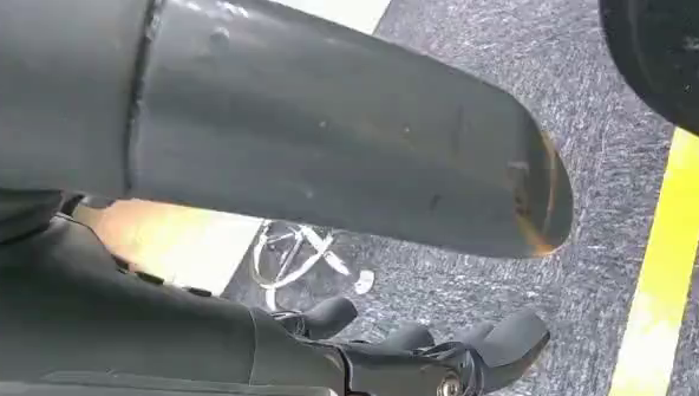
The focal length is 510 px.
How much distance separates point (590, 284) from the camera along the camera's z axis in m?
0.642

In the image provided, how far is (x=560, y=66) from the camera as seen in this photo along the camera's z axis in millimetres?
903

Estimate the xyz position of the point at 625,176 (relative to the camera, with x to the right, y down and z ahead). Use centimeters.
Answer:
(39.1, -3.1, 68.3)

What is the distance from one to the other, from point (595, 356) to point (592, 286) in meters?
0.094

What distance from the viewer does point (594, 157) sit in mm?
740

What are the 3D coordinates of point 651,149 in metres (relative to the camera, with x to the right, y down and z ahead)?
(0.424, -0.069, 0.672)

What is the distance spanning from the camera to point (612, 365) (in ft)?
1.870

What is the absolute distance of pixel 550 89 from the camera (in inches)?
35.03

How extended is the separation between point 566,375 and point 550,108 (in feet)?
1.536

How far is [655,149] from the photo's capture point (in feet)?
2.185

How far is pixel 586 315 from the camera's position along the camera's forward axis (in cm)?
62.5

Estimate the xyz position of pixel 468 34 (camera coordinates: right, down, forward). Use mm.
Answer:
(284, -386, 1195)

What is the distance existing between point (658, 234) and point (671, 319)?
0.114m

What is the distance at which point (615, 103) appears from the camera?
76.3 cm

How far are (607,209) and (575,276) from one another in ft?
0.344

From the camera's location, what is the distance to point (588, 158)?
0.746 metres
